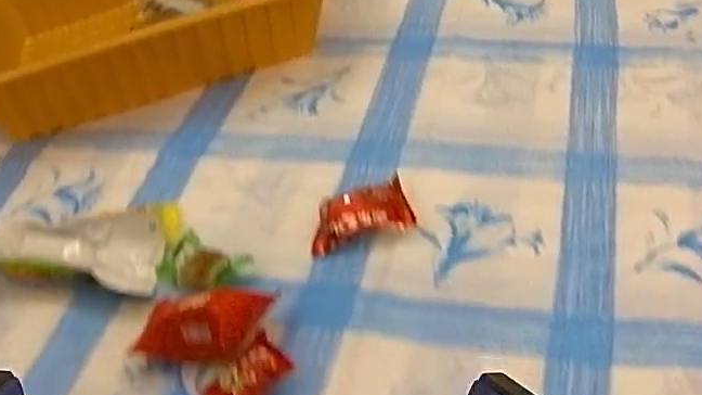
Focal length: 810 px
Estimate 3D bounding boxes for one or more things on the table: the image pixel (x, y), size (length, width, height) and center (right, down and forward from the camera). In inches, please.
- red candy packet: [217, 325]; [2.4, 1.0, 1.2]; [-2.5, 2.4, 14.1] in

